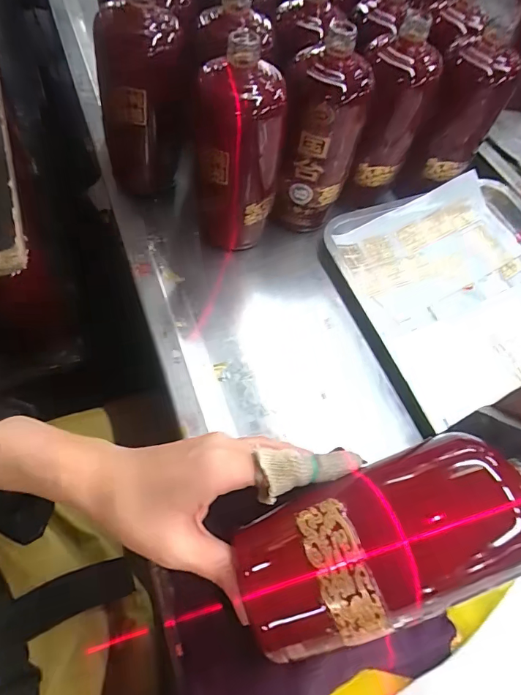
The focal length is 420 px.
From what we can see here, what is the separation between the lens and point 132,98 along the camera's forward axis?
1.257 ft

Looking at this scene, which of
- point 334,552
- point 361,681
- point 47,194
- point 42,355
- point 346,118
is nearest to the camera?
point 334,552

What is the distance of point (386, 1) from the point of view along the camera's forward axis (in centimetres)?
44.6

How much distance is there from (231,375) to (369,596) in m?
0.221

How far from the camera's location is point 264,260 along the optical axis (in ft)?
1.519

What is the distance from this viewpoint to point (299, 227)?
1.577 ft

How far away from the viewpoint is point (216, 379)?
38.3cm

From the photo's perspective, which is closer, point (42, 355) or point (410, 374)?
point (410, 374)

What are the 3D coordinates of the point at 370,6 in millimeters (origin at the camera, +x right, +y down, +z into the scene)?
(123, -380, 462)

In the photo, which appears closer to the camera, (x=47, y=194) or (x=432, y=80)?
(x=432, y=80)

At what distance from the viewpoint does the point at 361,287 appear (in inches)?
17.71

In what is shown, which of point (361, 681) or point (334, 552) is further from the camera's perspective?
point (361, 681)

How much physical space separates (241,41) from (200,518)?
36.0 cm

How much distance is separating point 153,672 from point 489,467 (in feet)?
1.317

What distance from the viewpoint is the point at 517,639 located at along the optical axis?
0.326 meters

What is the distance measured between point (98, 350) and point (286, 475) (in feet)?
1.392

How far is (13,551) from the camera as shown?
330 millimetres

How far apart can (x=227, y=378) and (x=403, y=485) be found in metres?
0.190

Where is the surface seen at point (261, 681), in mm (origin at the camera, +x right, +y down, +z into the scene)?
(1, 195, 243)

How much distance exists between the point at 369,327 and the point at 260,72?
0.813 feet

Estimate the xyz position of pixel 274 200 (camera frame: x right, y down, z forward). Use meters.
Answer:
(0.014, -0.155, 0.439)

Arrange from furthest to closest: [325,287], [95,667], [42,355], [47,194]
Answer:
1. [47,194]
2. [42,355]
3. [325,287]
4. [95,667]

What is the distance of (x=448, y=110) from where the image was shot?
45.2cm
